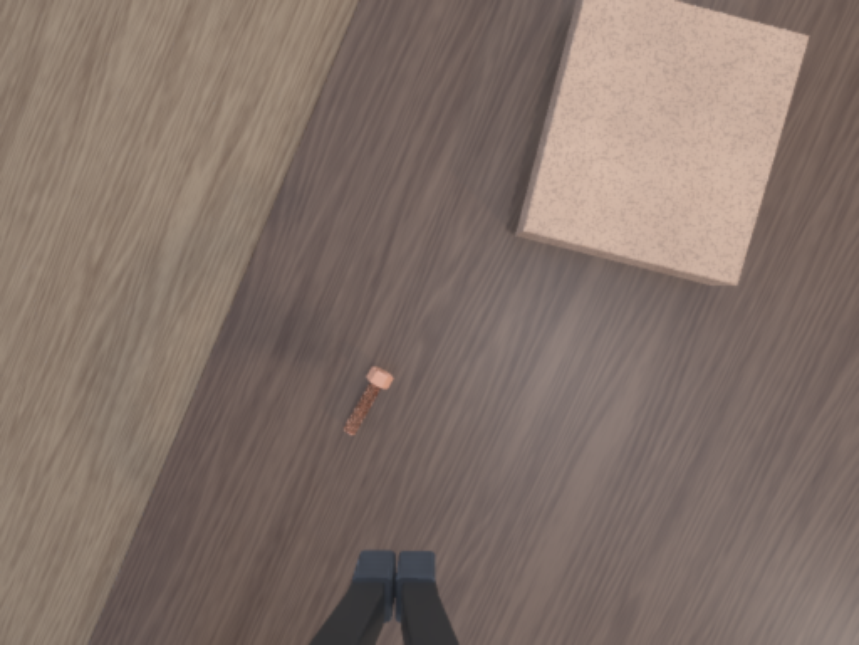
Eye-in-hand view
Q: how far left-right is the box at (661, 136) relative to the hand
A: 16 centimetres right
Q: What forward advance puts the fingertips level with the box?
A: about 21 centimetres
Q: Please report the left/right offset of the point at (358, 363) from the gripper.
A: 5 centimetres left
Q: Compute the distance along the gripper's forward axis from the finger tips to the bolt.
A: about 23 centimetres
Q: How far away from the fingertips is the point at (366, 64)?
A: about 35 centimetres
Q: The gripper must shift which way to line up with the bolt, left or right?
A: left
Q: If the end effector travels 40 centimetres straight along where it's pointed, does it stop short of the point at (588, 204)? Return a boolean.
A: false
